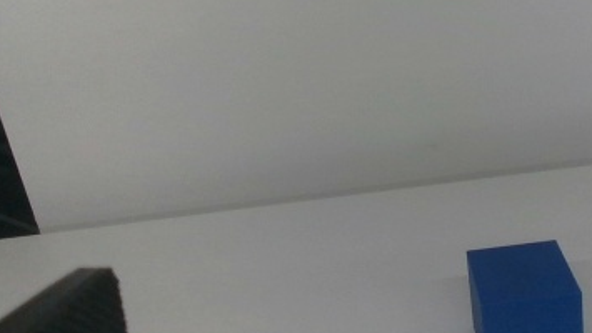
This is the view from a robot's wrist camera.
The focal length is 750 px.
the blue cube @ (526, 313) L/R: Right
